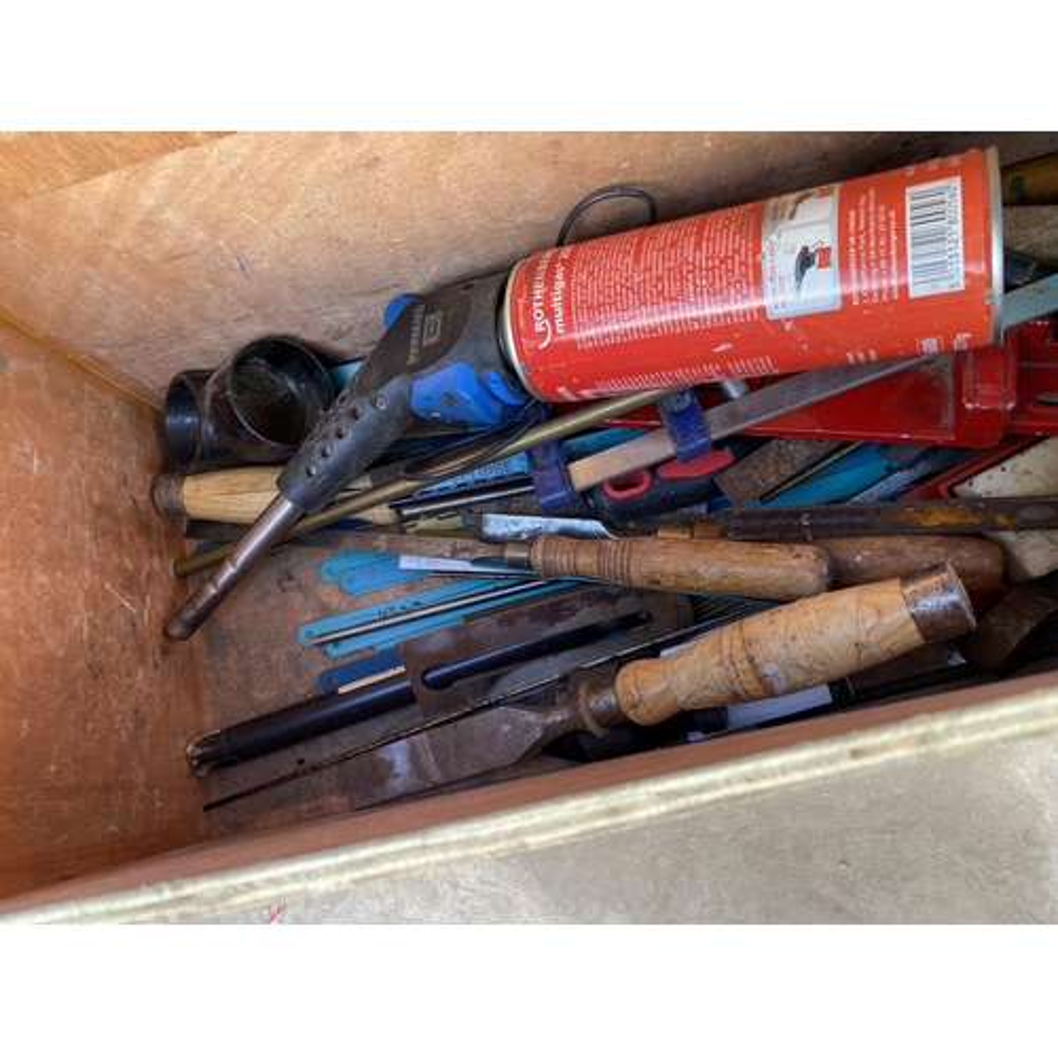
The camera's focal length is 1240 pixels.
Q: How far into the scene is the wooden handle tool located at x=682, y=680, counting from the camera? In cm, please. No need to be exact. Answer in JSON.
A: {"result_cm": 58}
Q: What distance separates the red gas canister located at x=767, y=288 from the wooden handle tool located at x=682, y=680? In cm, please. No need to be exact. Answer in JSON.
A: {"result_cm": 18}
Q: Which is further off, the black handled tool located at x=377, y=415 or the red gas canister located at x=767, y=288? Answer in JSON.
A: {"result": "black handled tool"}
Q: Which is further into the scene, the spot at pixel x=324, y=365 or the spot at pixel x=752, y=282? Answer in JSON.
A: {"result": "spot at pixel x=324, y=365"}
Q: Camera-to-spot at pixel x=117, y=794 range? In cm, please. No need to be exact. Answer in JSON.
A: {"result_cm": 67}
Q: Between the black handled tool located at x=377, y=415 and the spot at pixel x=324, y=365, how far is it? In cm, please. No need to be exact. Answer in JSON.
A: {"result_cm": 10}
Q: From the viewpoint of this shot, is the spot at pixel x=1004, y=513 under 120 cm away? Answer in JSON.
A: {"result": true}
